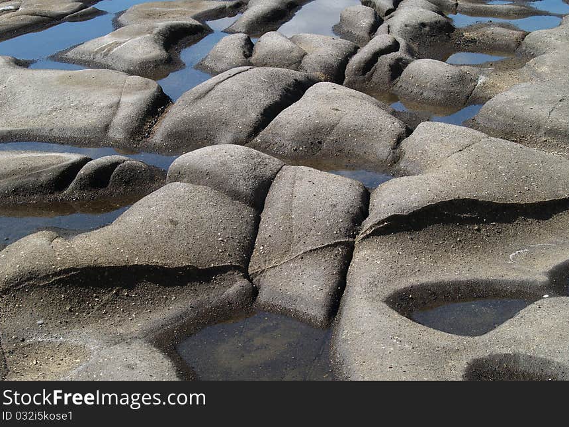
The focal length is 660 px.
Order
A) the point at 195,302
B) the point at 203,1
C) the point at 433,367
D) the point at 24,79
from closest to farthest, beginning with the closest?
the point at 433,367, the point at 195,302, the point at 24,79, the point at 203,1

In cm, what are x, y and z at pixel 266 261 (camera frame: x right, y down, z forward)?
(-16, 44, 612)

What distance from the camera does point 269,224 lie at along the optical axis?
21.1 ft

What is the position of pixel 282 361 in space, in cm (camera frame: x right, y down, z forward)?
(-2, 119, 532)

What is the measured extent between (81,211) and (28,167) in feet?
2.78

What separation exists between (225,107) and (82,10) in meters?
7.85

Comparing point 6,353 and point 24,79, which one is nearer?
point 6,353

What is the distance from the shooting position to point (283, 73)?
9.84 metres

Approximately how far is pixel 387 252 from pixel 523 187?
1723mm

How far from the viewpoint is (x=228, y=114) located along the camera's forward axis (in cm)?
904

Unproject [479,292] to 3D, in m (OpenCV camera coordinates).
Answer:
(1.70, 0.69, 5.79)

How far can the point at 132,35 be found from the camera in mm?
12665

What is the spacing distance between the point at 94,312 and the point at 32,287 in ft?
1.88

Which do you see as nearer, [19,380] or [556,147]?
[19,380]

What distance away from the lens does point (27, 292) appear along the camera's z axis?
18.5ft

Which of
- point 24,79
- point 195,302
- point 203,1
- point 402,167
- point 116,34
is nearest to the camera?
point 195,302

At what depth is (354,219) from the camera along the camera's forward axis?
252 inches

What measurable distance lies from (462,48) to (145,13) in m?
6.85

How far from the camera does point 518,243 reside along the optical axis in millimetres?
6259

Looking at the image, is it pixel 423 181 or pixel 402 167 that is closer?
pixel 423 181

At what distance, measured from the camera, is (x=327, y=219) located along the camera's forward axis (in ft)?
20.8

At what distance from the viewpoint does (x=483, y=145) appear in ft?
23.8

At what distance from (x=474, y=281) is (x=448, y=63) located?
261 inches
